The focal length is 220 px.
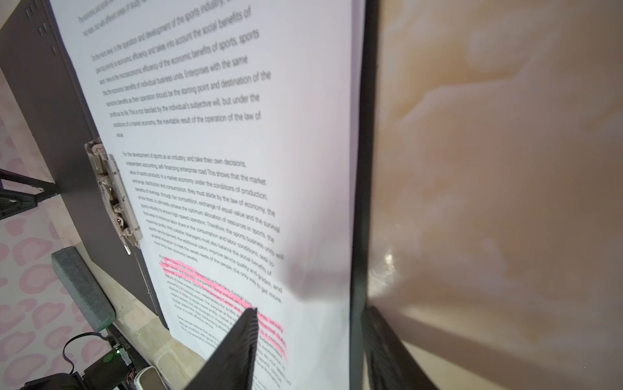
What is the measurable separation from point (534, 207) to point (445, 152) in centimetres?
2.4

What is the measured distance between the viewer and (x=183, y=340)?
232 millimetres

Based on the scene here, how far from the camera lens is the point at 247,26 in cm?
7.2

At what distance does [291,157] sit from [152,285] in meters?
0.240

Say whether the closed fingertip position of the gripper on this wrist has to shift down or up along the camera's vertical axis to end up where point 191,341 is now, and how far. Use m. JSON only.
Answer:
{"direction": "down", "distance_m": 0.087}

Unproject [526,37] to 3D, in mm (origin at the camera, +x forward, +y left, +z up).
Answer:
(46, -46, 31)

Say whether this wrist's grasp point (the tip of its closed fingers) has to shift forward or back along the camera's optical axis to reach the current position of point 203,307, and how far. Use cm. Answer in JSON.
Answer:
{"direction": "forward", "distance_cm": 7.5}

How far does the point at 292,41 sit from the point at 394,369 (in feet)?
0.313

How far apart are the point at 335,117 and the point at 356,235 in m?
0.039

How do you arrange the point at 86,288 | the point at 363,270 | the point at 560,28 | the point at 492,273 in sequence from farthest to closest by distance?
1. the point at 86,288
2. the point at 363,270
3. the point at 492,273
4. the point at 560,28

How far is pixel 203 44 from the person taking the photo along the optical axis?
8.3cm

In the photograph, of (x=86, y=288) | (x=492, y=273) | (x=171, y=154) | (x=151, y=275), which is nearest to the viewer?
(x=492, y=273)

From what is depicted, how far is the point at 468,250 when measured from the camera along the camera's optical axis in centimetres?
6.5

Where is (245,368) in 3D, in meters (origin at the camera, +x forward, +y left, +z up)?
(0.077, 0.023, -0.057)

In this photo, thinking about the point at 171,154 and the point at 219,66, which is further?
the point at 171,154

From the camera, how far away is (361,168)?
0.071 metres

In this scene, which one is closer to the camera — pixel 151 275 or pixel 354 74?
pixel 354 74

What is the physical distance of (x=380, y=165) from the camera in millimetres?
69

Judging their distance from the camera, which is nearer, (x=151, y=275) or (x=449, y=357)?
(x=449, y=357)

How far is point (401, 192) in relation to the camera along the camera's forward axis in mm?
70

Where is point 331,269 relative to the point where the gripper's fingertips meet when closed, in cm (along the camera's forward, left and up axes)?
(-0.6, -1.0, 2.2)

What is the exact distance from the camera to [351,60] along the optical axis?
62 mm

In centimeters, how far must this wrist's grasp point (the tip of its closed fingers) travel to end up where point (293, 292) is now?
1.5

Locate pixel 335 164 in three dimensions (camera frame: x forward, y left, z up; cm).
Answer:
(7.3, -0.9, 1.0)

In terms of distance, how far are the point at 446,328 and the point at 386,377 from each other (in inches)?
1.09

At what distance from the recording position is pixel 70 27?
0.434 ft
